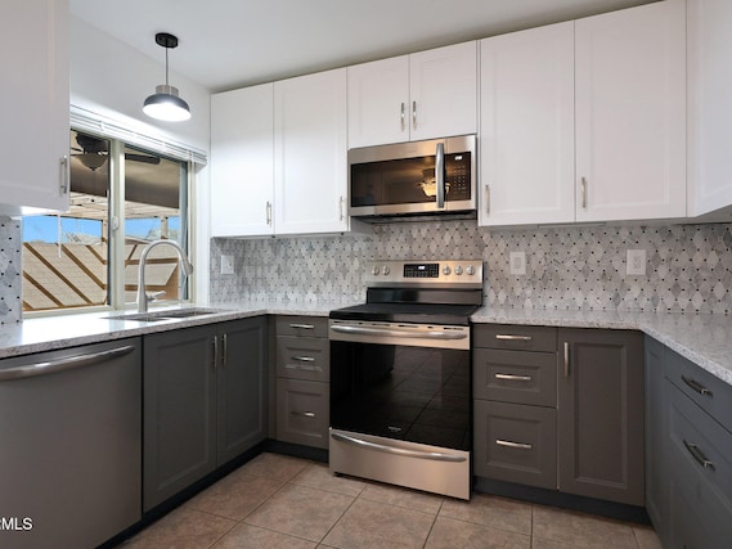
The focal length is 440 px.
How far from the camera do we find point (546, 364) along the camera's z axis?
205 cm

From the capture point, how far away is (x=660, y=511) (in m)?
1.71

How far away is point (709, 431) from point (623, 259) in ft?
4.64

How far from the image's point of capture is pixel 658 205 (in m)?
2.10

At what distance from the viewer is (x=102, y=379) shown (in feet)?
5.34

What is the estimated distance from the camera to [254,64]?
2.71m

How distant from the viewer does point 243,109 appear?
9.63 feet

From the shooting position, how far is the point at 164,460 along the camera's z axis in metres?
1.91

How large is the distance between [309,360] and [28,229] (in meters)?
1.55

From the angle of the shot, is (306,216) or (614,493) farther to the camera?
(306,216)

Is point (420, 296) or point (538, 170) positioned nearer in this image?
point (538, 170)

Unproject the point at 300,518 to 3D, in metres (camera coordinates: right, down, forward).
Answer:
(-0.29, 1.09, 1.96)

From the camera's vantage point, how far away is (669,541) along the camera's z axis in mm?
1585

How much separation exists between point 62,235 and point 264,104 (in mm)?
1429

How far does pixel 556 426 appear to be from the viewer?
6.69ft

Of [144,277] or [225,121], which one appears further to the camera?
[225,121]

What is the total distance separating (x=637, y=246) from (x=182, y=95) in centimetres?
284

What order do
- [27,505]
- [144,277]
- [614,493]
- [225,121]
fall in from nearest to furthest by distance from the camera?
[27,505] < [614,493] < [144,277] < [225,121]

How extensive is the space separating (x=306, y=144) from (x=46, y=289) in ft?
5.37

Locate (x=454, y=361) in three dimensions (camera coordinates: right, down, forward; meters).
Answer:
(0.43, 0.42, 2.14)

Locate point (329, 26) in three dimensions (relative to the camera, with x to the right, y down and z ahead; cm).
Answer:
(-19, -129, 229)

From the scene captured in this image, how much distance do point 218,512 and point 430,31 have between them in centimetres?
263

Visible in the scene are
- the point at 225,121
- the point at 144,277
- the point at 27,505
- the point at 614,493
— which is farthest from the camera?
the point at 225,121
